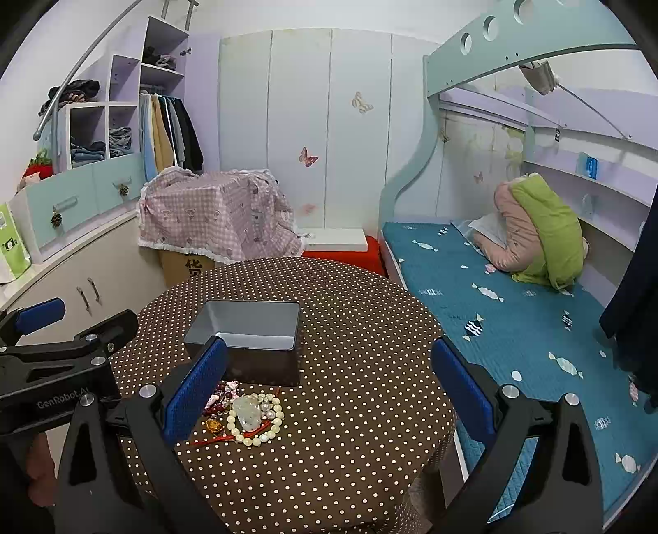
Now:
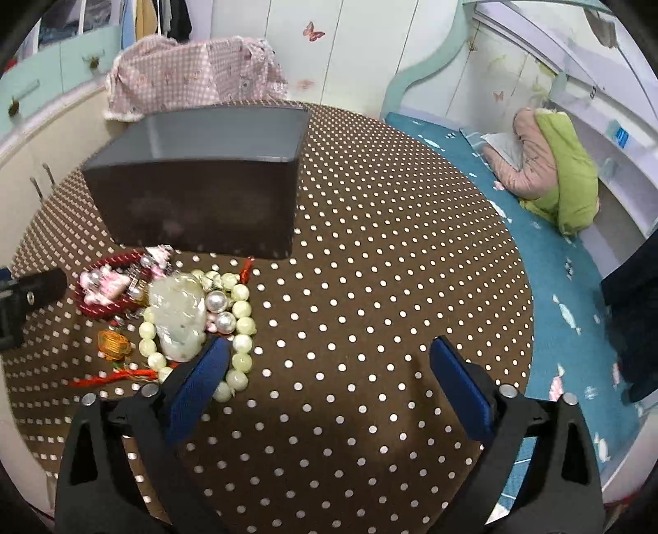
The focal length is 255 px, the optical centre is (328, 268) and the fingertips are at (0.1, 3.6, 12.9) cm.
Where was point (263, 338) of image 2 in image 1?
[288, 421]
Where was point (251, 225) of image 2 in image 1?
[278, 372]
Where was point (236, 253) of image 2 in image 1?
[271, 383]
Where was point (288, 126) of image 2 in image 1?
[289, 315]
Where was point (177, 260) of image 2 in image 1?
[241, 387]
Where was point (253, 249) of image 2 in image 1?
[280, 381]
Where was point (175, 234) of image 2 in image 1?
[239, 375]
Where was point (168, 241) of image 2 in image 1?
[235, 378]
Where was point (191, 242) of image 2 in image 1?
[247, 379]
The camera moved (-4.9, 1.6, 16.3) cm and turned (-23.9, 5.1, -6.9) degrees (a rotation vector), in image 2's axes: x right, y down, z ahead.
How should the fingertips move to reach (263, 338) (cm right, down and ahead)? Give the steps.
Match in image 1: (288, 421)
Lens distortion: too large to triangulate
Estimated depth: about 12.5 cm
Right of the camera: about -3.4 cm
Down from the camera: about 3.6 cm
From the fingertips = (right, down, depth) - fingertips = (-3.4, 3.6, 12.5) - (0.1, 3.6, 12.9) = (-3.5, 0.0, -0.4) cm
Between the fingers? maybe
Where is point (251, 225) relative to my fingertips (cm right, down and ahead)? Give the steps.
Match in image 1: (278, 372)
Lens distortion: too large to triangulate
Estimated depth: about 13.6 cm
Right of the camera: about -4.3 cm
Down from the camera: about -2.4 cm
From the fingertips = (right, down, depth) - fingertips = (-4.3, -2.4, 13.6) - (0.1, 3.6, 12.9) = (-4.4, -6.0, 0.7) cm
Between the fingers? no
